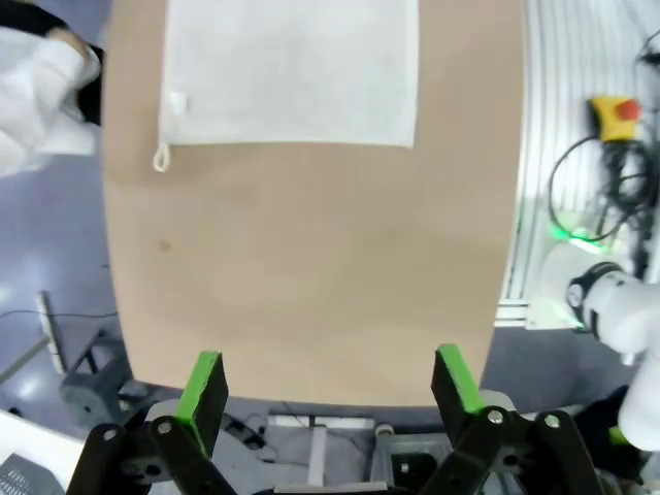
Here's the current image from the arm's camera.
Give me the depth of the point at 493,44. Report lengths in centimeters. 41.1
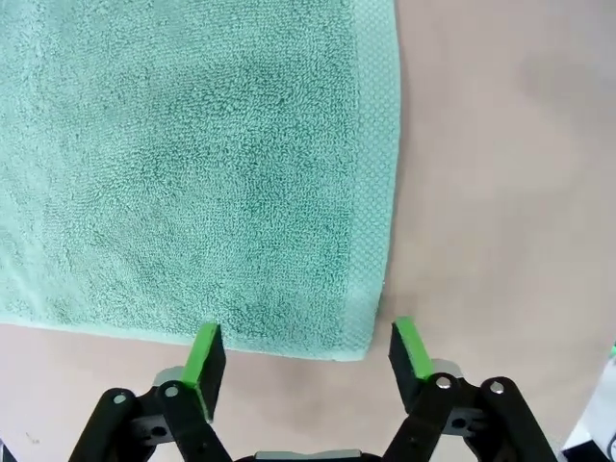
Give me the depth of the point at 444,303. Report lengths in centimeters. 15.5
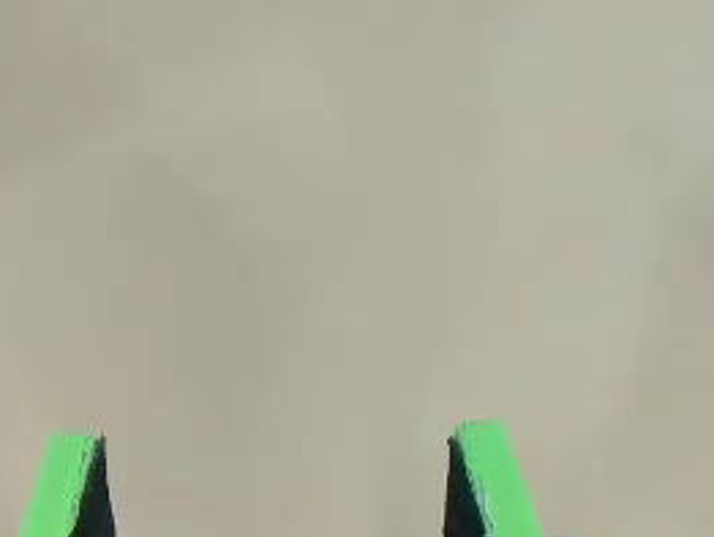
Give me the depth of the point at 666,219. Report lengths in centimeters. 46.4
